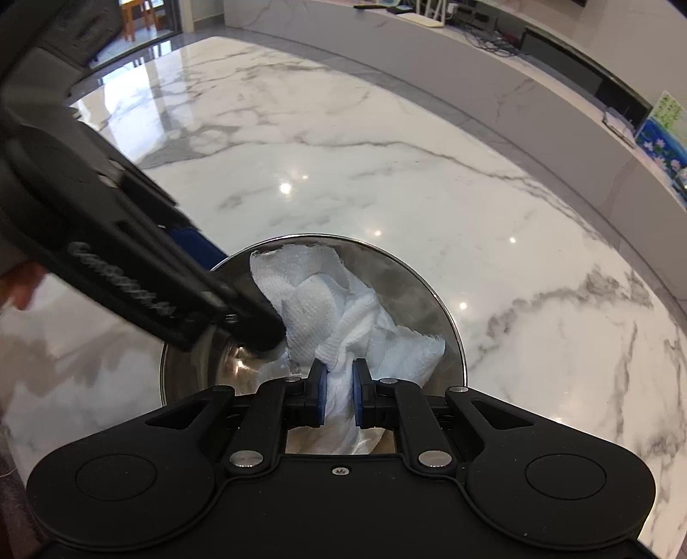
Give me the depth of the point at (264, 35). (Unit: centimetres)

155.2 centimetres

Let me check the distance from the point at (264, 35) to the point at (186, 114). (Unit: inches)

74.9 inches

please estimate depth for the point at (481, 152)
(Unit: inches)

12.8 inches

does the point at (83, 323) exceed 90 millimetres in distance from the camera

yep

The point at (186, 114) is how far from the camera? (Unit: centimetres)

32.6 centimetres

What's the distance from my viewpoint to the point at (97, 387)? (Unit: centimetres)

16.8 centimetres

